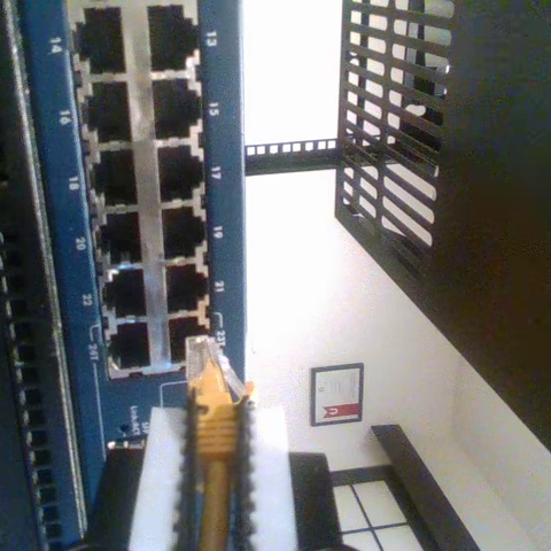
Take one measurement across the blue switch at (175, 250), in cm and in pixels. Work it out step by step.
Actual size ≈ 4.3 cm
Opposite edges: (55, 254), (244, 249)
Apparent size = √((244 − 55)² + (254 − 249)²) = 189 px
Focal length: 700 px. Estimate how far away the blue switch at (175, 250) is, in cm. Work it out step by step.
Distance from the camera = focal length × actual size / apparent size = 700 × 4.3 / 189 = 15.9 cm
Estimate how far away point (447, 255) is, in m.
0.40
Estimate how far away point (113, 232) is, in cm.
16.1
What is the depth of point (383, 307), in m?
2.81
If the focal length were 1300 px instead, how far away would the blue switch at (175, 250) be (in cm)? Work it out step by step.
Distance from the camera = focal length × actual size / apparent size = 1300 × 4.3 / 189 = 29.6 cm
